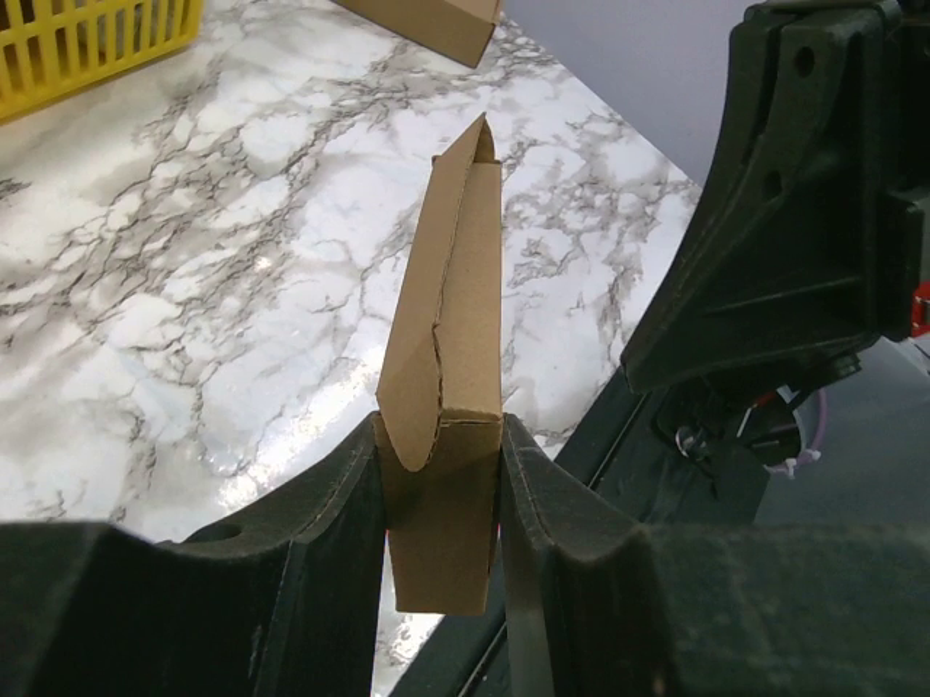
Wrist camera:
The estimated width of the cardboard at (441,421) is 2.5 cm.
